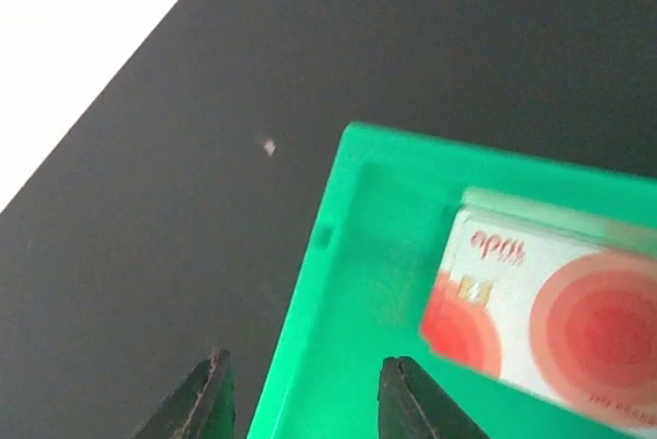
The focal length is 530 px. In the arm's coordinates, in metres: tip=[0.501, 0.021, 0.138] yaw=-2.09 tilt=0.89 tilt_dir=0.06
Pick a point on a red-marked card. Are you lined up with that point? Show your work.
Red-marked card: pixel (616, 335)
Where the gripper would land if lowered straight down: (487, 362)
Gap right in the image ≈ 0.041 m
Gap up in the image ≈ 0.009 m
Image right, in the arm's axes = (cos(yaw), sin(yaw)) = (cos(-2.09), sin(-2.09)) = (-0.496, -0.868)
Image up, in the arm's axes = (-sin(yaw), cos(yaw)) = (0.868, -0.496)
Move = gap right × image right + gap up × image up = 0.041 × (-0.496, -0.868) + 0.009 × (0.868, -0.496) = (-0.013, -0.040) m
Goal = tip + move = (0.501, 0.021) + (-0.013, -0.040) = (0.488, -0.019) m
Length of the move = √((-0.013)² + (-0.040)²) = 0.042 m
Lined up (within 0.02 m)? 0.042 ≥ 0.02, so no
